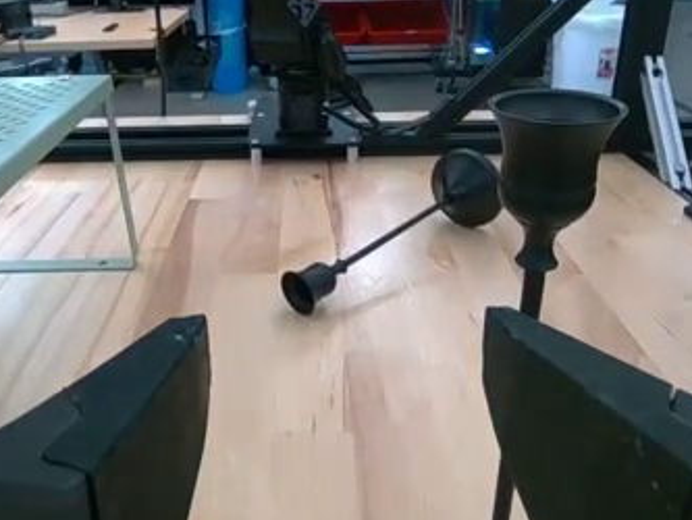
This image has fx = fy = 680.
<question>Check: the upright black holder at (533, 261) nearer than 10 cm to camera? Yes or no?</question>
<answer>No</answer>
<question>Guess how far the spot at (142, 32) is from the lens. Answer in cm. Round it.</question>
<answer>Around 195 cm.</answer>
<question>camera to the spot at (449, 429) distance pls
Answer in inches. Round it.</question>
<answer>14 in from the camera.</answer>
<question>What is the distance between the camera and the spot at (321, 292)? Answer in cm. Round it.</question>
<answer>46 cm or so.</answer>
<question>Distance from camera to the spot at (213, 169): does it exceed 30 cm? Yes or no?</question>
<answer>Yes</answer>
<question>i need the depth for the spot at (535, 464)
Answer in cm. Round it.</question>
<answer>Maybe 9 cm.</answer>
